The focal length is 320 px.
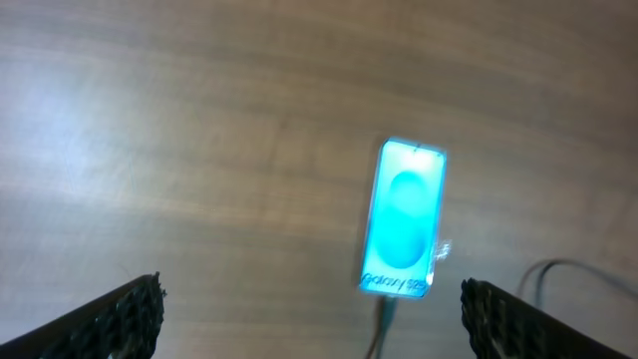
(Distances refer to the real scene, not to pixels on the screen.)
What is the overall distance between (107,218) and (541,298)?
44.0 cm

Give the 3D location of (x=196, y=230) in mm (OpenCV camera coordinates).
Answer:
(-105, 43, 277)

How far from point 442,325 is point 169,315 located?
0.256 m

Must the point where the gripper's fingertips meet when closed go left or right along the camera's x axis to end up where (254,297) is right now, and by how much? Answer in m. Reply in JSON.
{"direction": "left", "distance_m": 0.056}

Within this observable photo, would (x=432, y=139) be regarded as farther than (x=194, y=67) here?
Yes

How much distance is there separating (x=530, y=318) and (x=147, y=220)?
274mm

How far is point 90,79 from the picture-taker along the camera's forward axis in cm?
26.7

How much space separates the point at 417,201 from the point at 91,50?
32.0cm

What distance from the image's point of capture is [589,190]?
0.380 m

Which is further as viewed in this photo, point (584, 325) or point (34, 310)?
point (584, 325)

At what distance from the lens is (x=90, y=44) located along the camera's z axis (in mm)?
269

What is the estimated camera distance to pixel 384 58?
331 millimetres

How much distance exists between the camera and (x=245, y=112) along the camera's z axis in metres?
0.294

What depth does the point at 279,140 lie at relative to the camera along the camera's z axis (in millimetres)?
300

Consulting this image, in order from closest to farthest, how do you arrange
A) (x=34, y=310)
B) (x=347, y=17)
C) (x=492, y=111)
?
1. (x=34, y=310)
2. (x=347, y=17)
3. (x=492, y=111)

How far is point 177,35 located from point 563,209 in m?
0.448

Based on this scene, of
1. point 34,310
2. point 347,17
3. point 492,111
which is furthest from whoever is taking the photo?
point 492,111

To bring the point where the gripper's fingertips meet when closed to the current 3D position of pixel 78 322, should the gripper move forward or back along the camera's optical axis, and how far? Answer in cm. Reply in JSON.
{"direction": "back", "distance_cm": 3.1}

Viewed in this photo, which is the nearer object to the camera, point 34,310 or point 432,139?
point 34,310

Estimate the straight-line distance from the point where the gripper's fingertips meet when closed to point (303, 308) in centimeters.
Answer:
21.4

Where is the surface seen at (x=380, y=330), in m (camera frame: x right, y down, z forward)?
(0.058, 0.143, 0.308)

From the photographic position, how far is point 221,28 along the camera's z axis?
0.970 ft

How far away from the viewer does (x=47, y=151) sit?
0.839ft

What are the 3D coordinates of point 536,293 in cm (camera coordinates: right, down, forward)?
(24.0, 12.4, 35.2)

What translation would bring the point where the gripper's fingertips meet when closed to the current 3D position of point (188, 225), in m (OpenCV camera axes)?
(-0.111, 0.005, 0.180)

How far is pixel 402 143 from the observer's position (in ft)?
1.076

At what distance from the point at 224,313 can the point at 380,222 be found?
161 millimetres
